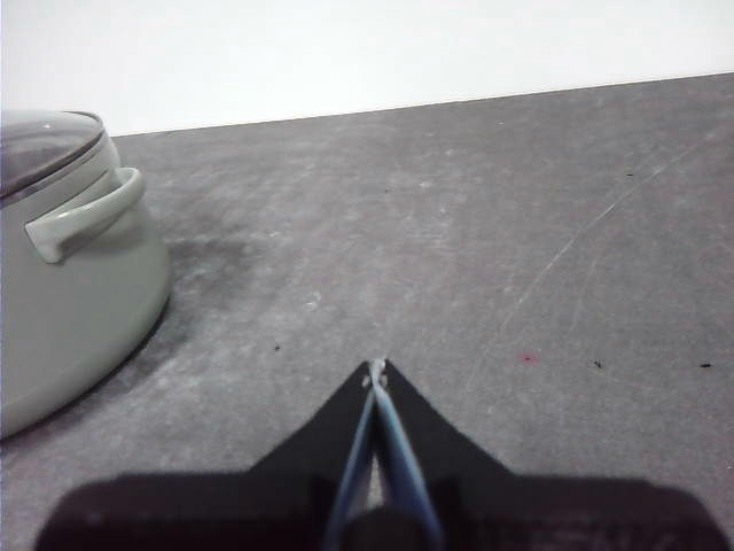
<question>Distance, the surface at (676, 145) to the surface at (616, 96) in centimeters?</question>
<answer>17.4 centimeters.</answer>
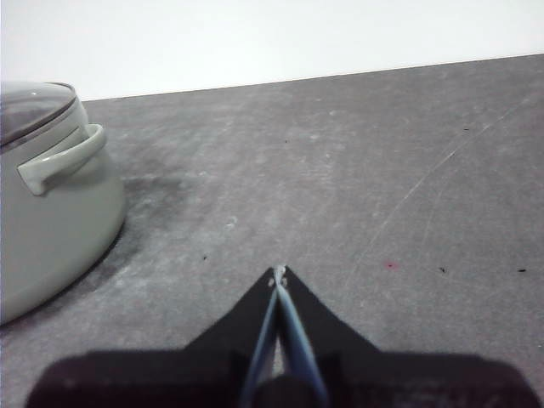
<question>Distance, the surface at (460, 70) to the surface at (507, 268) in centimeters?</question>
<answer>48.3 centimeters.</answer>
